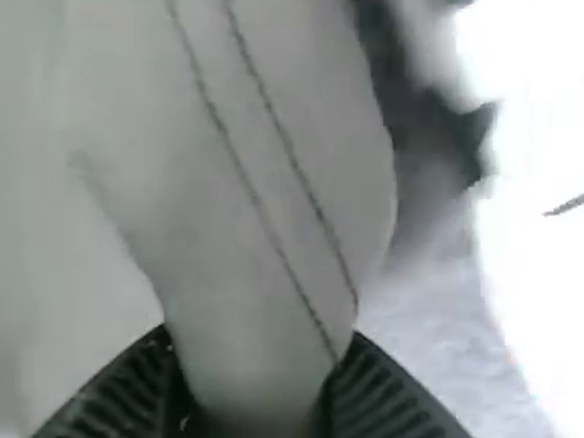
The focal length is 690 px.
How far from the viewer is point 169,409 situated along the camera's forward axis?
4.21 inches

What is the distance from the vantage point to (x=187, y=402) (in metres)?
0.118

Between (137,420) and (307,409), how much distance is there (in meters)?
0.030

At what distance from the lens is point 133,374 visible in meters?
0.111

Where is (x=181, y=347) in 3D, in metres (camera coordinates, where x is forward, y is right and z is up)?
(0.123, -0.020, -0.023)

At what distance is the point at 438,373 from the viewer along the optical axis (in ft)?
0.636

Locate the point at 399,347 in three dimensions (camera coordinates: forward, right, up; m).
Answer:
(0.190, 0.030, -0.036)

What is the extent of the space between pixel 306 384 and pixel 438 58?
0.240ft

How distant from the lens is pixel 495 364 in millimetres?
190

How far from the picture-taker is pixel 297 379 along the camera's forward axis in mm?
118

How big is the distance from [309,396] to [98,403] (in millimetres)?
35

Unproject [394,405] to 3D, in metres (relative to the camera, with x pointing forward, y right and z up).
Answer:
(0.106, 0.016, -0.029)

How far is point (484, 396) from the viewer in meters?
0.197

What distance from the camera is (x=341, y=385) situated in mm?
113

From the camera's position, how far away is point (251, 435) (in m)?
0.116
